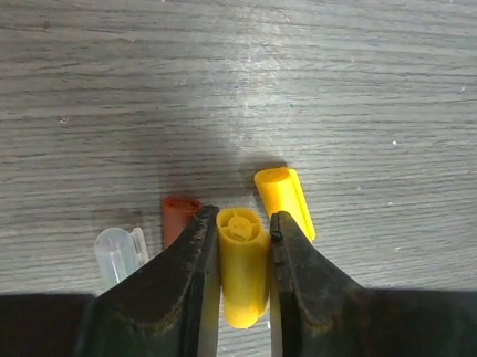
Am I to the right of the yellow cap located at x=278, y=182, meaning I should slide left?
Nope
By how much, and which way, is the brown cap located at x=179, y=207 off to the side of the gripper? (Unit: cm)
1.9 cm left
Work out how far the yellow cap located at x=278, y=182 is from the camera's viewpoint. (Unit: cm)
15.1 cm
